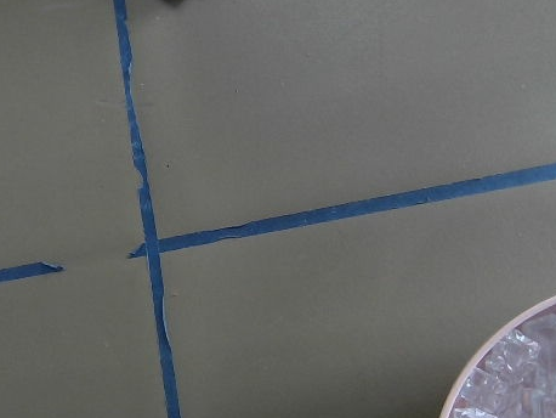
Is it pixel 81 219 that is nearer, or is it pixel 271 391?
pixel 271 391

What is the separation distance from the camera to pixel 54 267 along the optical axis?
42.2 cm

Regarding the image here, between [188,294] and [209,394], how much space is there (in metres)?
0.072

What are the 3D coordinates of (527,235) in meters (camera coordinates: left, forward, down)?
(-0.160, 0.370, 0.017)

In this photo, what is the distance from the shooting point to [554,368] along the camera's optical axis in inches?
12.22

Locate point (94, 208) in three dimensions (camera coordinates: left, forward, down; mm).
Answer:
(141, 422, -1)

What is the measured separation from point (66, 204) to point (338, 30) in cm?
24.0

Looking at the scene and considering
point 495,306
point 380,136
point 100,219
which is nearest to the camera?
point 495,306

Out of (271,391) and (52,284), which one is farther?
(52,284)

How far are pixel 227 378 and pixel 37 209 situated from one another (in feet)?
0.651

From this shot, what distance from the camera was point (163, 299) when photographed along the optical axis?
40.5 centimetres

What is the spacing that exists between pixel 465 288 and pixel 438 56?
15.7cm

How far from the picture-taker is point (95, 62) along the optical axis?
0.436 m

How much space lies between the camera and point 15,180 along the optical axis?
43.6 cm

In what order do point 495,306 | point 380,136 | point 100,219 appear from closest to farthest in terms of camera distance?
point 495,306, point 380,136, point 100,219

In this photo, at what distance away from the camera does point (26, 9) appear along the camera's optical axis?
45.2 centimetres

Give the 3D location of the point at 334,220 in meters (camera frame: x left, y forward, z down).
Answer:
(-0.039, 0.392, 0.008)

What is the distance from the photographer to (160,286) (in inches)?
16.00

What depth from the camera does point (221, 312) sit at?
0.397 m

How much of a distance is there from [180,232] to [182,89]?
0.108m

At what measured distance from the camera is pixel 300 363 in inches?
15.10

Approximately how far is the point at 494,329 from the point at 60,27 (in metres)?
0.392

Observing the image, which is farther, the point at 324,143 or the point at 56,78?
the point at 56,78
